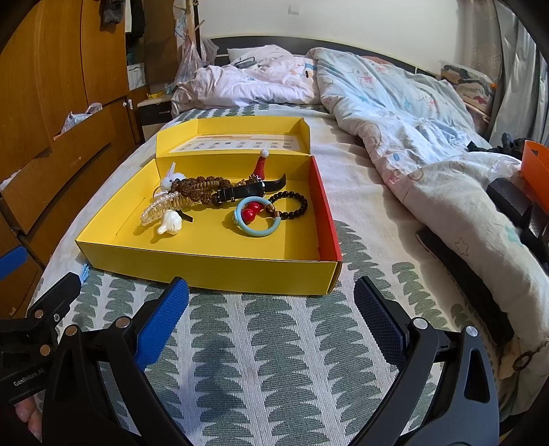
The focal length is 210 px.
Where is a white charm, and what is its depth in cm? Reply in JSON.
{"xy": [170, 223], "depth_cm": 26.2}
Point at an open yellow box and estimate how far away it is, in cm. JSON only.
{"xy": [206, 266], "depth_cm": 19.2}
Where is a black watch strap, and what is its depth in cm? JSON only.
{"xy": [247, 190], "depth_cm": 31.5}
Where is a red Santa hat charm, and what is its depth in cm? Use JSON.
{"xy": [260, 166], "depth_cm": 34.7}
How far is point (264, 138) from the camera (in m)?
0.494
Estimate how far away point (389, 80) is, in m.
0.889
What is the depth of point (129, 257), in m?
0.198
